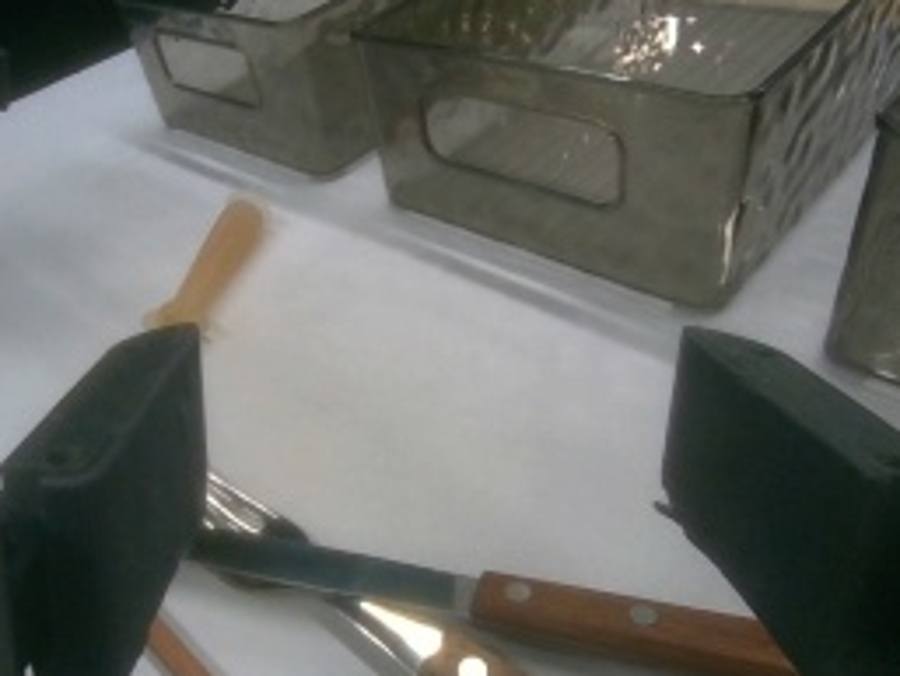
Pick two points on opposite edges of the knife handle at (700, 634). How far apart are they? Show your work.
Real size ≈ 1.2 cm
Edges: (692, 669), (706, 611)
Apparent size = √((706 - 692)² + (669 - 611)²) = 60 px
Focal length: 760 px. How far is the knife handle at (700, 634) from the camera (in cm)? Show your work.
Distance from the camera = focal length × real size / apparent size = 760 × 1.2 / 60 = 15.2 cm
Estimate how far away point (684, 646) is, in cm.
15.7
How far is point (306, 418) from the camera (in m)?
0.24
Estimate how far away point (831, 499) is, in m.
0.07
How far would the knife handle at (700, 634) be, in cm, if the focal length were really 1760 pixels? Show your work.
Distance from the camera = focal length × real size / apparent size = 1760 × 1.2 / 60 = 35.2 cm
